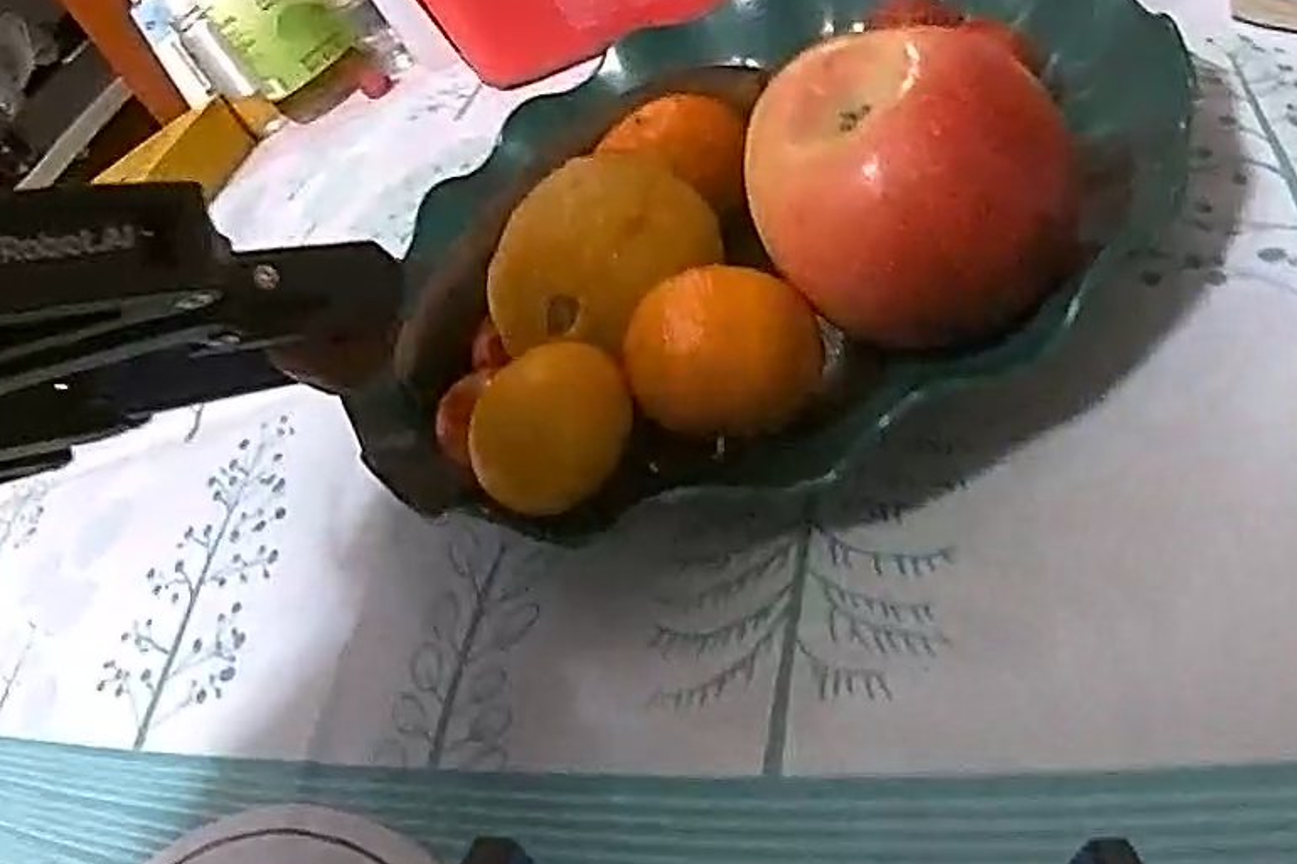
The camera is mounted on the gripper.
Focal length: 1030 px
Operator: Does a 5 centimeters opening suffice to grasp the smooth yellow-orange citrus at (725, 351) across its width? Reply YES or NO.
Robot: YES.
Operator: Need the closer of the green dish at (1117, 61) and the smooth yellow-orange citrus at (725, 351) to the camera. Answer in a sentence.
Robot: When the green dish at (1117, 61) and the smooth yellow-orange citrus at (725, 351) are compared by distance to the camera, the closer is the smooth yellow-orange citrus.
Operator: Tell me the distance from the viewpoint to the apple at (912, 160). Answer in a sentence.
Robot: From the lens, the apple at (912, 160) is about 17.3 centimeters away.
